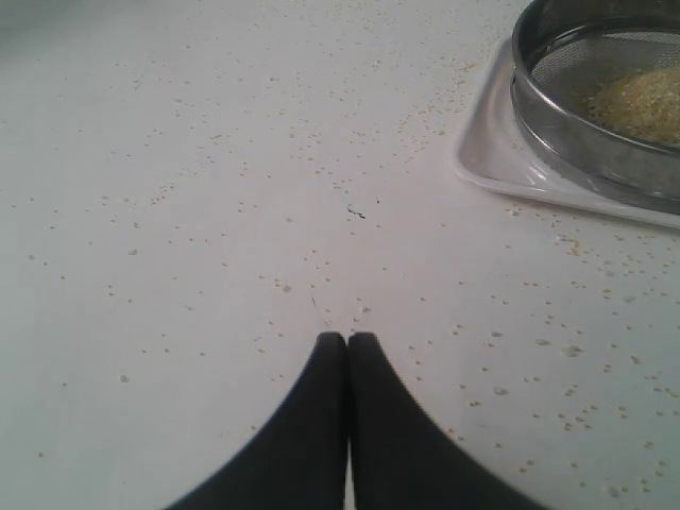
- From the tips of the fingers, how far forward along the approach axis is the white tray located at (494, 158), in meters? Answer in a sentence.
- The axial distance from the jaws to the white tray located at (494, 158) is 0.238 meters.
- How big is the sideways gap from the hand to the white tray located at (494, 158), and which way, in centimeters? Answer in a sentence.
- The left-right offset of the white tray located at (494, 158) with respect to the end effector is 10.1 centimeters right.
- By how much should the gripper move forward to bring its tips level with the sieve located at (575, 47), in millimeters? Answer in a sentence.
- To be level with the sieve located at (575, 47), the gripper must still advance 323 millimeters.
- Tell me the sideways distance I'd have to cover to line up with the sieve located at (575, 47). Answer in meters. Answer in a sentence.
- Lining my fingers up with the sieve located at (575, 47) takes a sideways move of 0.178 meters right.
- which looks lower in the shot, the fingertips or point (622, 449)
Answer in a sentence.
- Point (622, 449) is lower in the shot.
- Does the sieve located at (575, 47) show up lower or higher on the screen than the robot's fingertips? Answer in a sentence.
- The sieve located at (575, 47) is higher in the picture.
